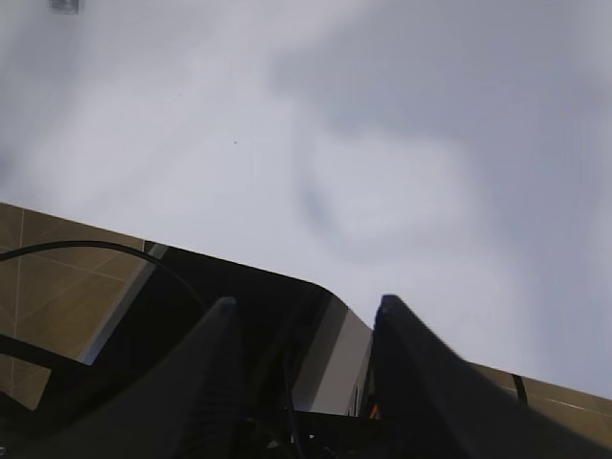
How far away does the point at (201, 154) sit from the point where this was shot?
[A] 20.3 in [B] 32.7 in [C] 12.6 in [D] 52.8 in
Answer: C
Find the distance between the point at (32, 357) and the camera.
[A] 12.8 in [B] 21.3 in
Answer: B
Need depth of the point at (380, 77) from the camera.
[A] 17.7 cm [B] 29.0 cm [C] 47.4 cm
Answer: B
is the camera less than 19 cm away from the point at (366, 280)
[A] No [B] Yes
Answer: A
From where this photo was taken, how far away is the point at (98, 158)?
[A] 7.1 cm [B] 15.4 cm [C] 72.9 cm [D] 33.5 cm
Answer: D
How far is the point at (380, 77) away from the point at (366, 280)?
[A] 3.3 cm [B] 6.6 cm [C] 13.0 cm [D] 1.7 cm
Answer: C
